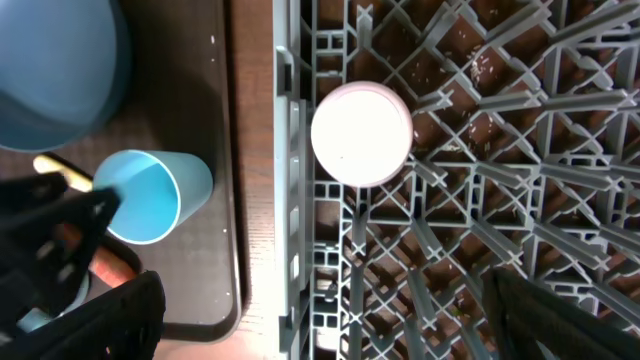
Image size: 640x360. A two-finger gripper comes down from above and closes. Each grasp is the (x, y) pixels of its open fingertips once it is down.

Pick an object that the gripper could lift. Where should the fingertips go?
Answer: [[340, 193], [384, 73]]

